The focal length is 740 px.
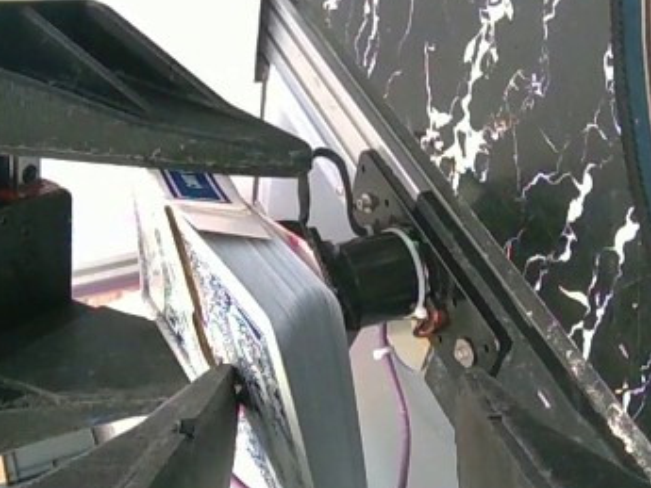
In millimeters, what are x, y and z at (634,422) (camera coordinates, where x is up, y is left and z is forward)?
(-89, -154, 359)

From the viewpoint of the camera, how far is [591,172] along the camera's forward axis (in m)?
0.35

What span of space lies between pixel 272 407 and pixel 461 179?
0.34 metres

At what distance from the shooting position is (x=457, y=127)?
0.45m

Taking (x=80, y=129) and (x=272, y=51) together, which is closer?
(x=80, y=129)

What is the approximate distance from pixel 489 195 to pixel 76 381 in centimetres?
29.6

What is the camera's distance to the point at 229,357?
6.05 inches

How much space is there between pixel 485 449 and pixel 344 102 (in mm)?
506

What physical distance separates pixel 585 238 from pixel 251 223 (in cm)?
25.6

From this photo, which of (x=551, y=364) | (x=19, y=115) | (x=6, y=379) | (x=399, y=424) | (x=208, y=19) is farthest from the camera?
(x=208, y=19)

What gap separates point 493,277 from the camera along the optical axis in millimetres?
454

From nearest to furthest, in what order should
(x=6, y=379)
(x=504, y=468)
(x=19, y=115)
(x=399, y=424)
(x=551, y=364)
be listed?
(x=504, y=468) < (x=19, y=115) < (x=6, y=379) < (x=551, y=364) < (x=399, y=424)

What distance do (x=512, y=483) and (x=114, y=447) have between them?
53 mm

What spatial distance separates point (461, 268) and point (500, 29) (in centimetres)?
15.7

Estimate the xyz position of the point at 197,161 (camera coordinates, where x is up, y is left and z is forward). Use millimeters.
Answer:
(19, 29, 173)

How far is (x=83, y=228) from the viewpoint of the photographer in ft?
2.53

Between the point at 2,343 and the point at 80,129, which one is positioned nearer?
the point at 80,129

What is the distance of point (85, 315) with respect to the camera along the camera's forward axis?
0.23 metres

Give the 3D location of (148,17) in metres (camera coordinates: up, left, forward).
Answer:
(0.197, 0.155, 0.662)

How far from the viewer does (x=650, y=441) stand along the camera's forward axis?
35.1cm

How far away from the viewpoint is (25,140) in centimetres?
16.1

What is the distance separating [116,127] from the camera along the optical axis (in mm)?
166
